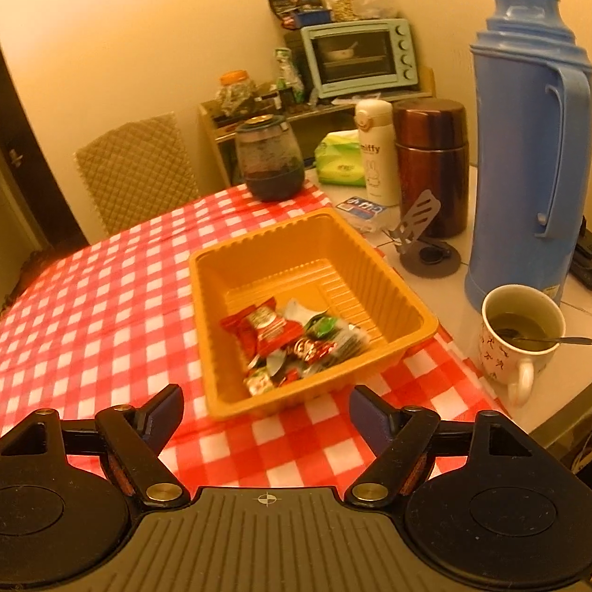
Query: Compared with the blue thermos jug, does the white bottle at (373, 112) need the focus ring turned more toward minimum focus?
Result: no
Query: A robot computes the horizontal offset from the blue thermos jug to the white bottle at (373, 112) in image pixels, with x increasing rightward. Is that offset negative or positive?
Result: negative
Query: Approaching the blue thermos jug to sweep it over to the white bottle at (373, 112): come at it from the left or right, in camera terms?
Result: right
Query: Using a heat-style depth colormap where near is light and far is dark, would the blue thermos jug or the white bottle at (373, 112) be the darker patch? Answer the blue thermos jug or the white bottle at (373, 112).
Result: the white bottle
